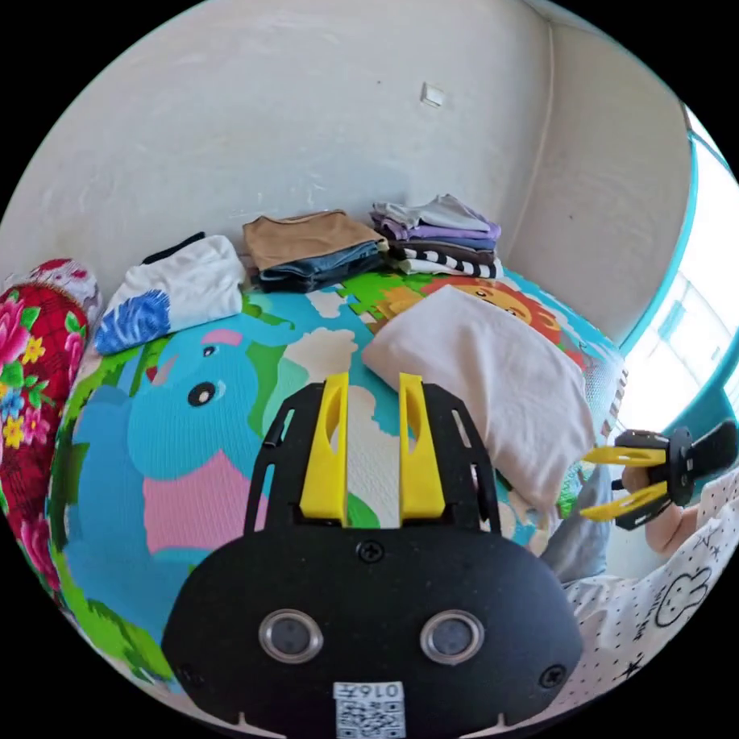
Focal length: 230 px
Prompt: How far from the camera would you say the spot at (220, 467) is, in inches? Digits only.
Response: 8.8

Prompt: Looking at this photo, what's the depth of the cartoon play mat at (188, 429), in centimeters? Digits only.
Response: 25.0

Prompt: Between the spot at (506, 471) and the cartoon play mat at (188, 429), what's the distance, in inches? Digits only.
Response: 16.5

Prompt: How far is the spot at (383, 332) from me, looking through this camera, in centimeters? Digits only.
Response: 33.1

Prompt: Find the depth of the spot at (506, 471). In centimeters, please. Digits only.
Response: 22.8

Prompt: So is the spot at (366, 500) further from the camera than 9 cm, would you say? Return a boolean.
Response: True

